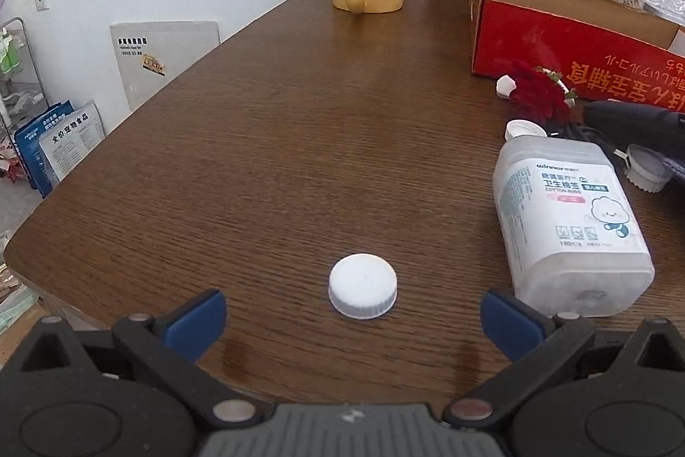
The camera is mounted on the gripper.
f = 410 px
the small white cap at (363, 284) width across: 2.9 cm
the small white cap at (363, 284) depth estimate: 16.9 cm
